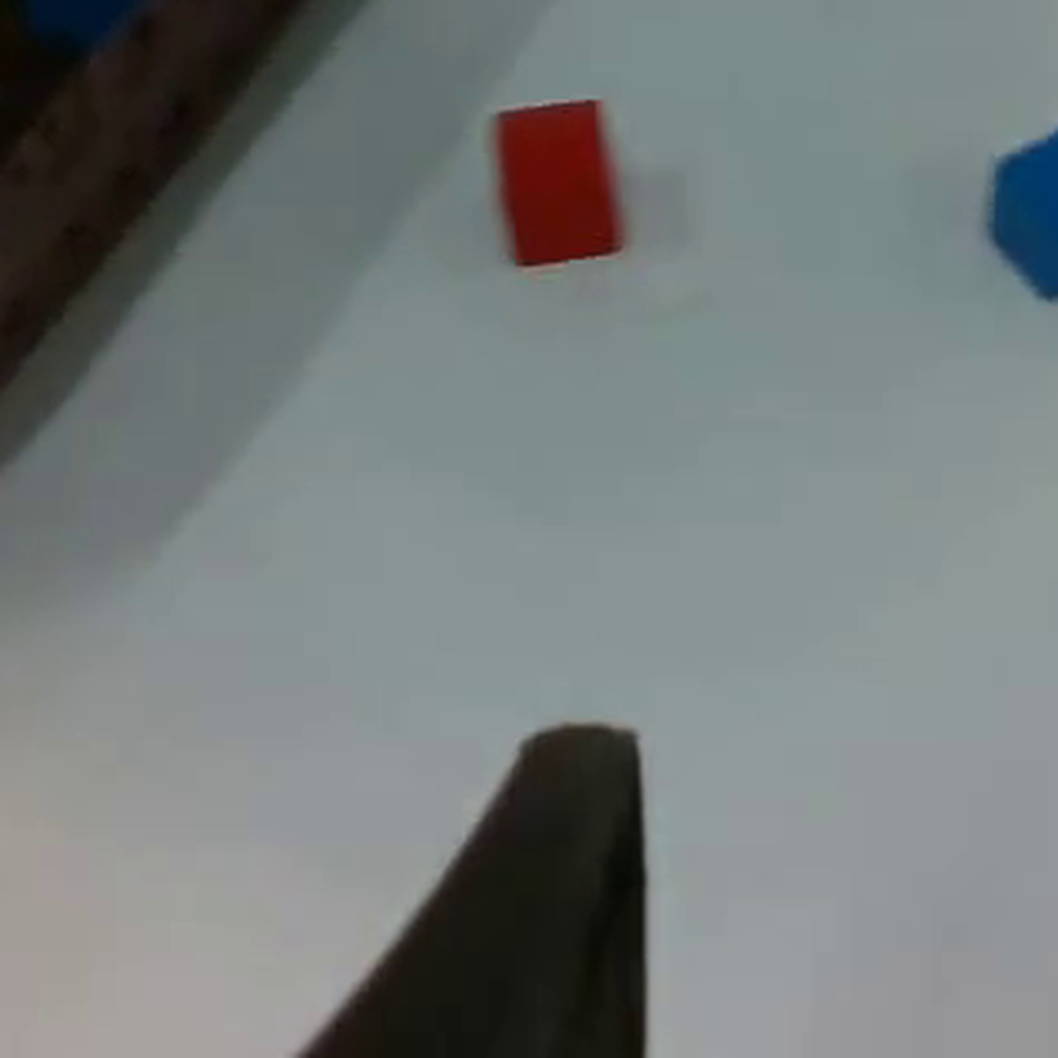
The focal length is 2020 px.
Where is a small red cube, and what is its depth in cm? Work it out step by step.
Pixel: (553, 181)
Opposite edges: (547, 103), (567, 262)
Apparent size = √((567 - 547)² + (262 - 103)²) = 160 px
True size ≈ 4.1 cm
Distance from the camera = focal length · true size / apparent size = 2020 · 4.1 / 160 = 51.8 cm
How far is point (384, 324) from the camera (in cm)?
51.5
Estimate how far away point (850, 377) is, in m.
0.494
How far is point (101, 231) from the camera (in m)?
0.518
